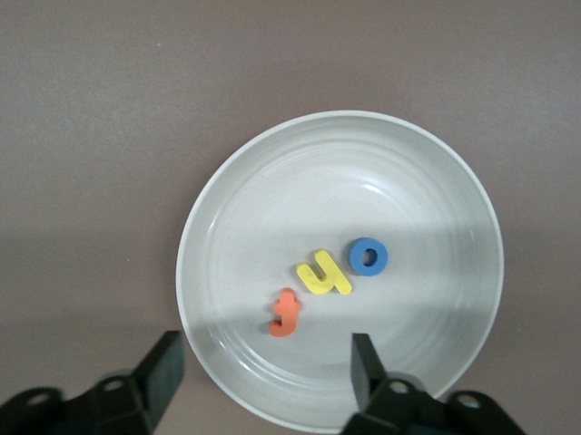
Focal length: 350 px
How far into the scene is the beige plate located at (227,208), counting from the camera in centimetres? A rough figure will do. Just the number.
21
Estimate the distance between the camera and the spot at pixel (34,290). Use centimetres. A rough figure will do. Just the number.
22
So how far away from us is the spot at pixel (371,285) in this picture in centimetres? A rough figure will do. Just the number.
23
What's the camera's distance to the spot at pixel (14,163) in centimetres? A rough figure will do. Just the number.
21
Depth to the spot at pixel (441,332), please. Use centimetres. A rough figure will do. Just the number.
23
